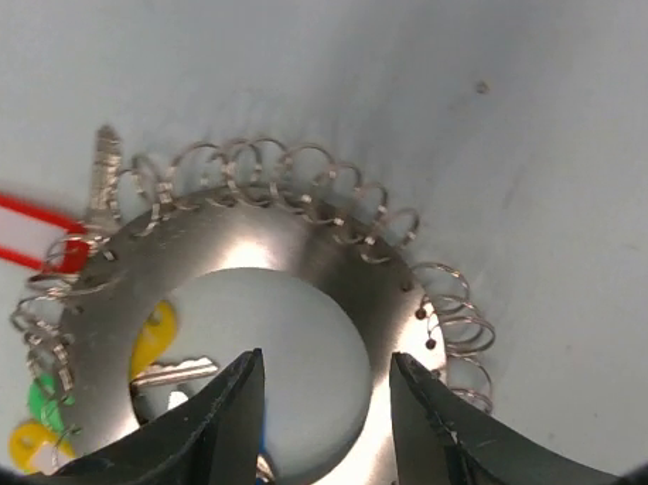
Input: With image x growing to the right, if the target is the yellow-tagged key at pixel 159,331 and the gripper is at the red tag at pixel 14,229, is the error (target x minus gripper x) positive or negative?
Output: positive
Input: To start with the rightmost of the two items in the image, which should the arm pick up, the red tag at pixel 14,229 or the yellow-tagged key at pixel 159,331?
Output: the yellow-tagged key
